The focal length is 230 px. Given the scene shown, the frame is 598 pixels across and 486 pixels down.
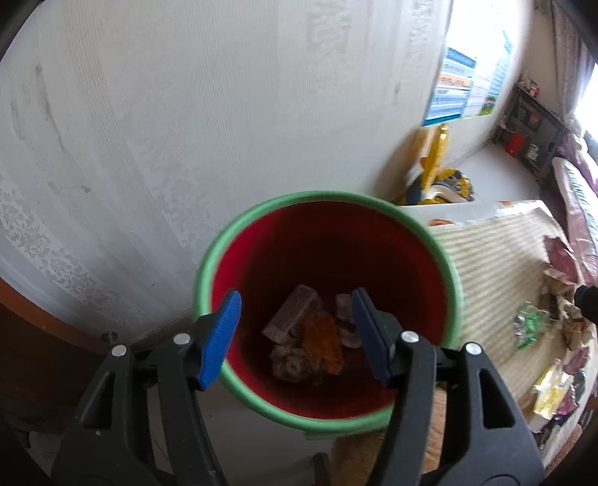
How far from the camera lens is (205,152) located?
281 millimetres

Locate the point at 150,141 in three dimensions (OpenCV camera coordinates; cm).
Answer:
(-17.8, -11.3, 21.9)

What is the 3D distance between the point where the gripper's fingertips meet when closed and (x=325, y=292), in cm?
26.3

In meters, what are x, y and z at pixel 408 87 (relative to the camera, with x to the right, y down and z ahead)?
(0.258, -0.344, 0.411)

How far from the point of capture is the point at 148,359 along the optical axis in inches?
2.45

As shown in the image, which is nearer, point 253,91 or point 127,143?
point 127,143

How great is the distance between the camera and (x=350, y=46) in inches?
10.47

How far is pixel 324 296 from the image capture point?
38.3 cm

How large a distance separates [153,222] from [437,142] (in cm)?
72.8

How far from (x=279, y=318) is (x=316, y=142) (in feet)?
1.020

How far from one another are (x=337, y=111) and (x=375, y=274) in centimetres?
28.2

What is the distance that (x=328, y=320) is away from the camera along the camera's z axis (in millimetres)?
346

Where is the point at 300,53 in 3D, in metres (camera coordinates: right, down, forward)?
(0.004, -0.247, 0.242)

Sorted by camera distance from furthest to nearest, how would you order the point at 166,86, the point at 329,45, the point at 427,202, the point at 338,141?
the point at 427,202
the point at 338,141
the point at 329,45
the point at 166,86

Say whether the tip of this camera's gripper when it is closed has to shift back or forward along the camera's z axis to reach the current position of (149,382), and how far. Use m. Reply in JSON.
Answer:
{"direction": "back", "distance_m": 0.073}

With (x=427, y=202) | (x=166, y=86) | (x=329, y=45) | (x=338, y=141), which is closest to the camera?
(x=166, y=86)

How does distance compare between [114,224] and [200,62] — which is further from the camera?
[114,224]

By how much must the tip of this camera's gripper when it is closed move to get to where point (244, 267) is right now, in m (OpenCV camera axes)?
(-0.060, 0.002, 0.123)

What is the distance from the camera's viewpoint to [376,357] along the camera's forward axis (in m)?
0.073

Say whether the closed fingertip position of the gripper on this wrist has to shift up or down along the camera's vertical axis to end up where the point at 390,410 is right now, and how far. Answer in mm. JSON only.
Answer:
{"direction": "down", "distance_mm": 100}

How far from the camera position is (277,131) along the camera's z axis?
0.328 meters

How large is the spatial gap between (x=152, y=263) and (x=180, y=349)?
360mm

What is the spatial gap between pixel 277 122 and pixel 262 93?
0.193 ft

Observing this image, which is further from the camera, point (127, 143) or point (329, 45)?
point (329, 45)

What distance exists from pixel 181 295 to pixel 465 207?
58.7 centimetres

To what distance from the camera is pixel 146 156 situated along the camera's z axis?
22.9 centimetres

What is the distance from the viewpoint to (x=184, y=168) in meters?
0.278
